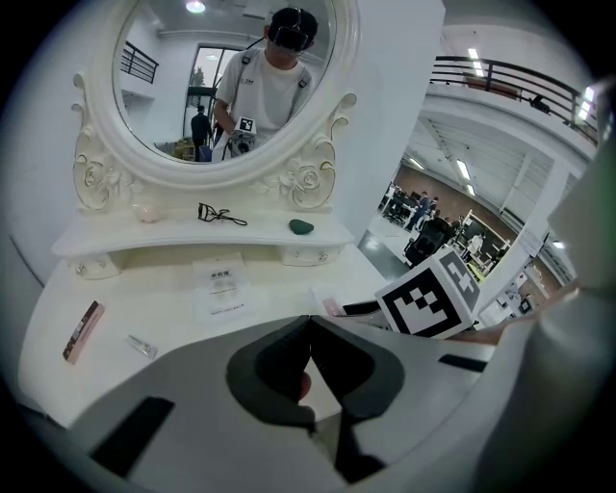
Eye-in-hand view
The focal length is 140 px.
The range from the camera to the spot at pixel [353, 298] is 32.7 centimeters.
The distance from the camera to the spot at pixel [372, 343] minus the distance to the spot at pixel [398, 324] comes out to -4.4 centimeters.
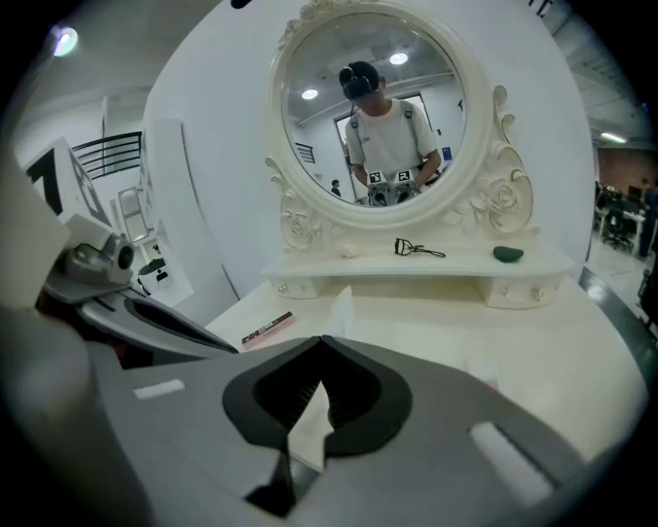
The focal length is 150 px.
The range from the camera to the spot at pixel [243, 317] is 40.6 centimeters.
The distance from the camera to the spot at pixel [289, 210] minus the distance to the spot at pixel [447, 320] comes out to 23.8 centimeters.
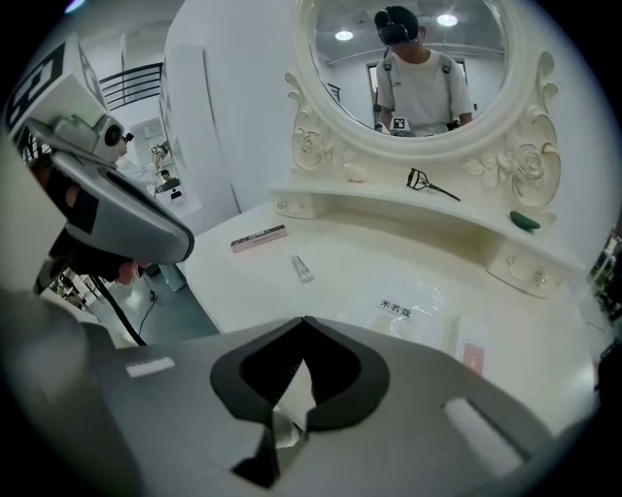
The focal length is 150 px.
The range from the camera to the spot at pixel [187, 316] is 99.0 centimeters.
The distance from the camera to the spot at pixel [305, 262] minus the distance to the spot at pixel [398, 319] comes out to 10.7 centimeters.
